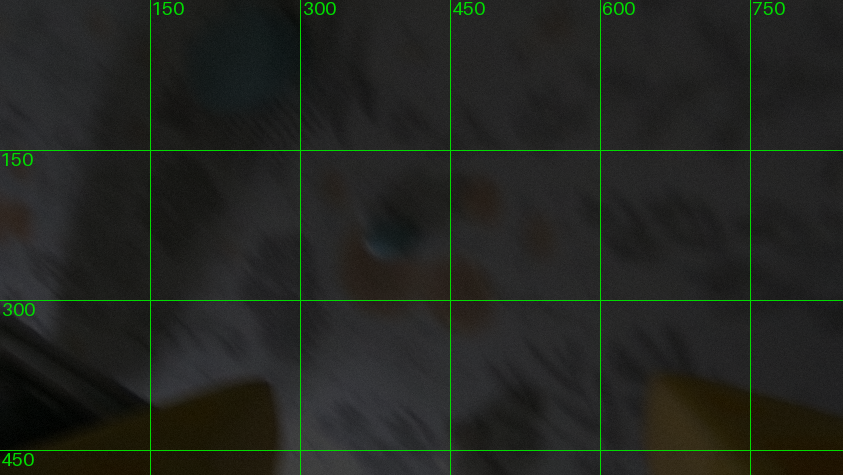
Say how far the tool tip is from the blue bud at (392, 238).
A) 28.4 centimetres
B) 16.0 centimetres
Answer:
B
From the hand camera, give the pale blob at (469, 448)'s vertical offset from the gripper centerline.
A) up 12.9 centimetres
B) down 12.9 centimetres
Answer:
B
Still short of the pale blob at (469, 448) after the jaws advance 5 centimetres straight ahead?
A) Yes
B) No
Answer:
A
